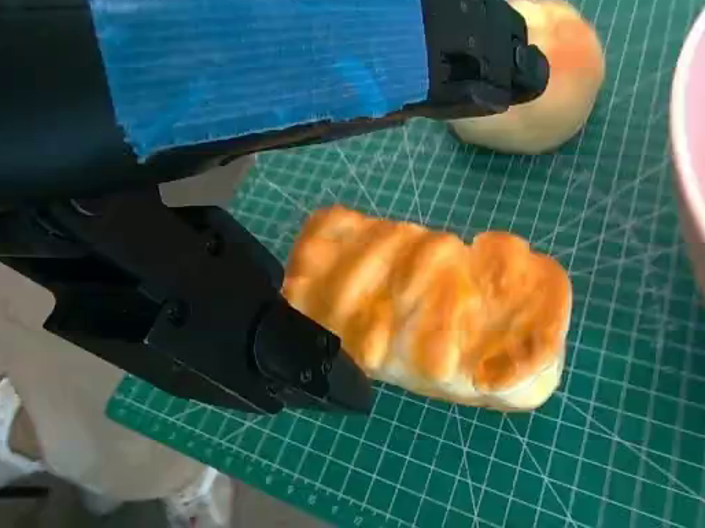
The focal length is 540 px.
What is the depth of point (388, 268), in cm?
18.9
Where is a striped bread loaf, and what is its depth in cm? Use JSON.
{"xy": [431, 303], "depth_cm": 18.0}
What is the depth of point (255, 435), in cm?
21.0
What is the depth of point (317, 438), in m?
0.204
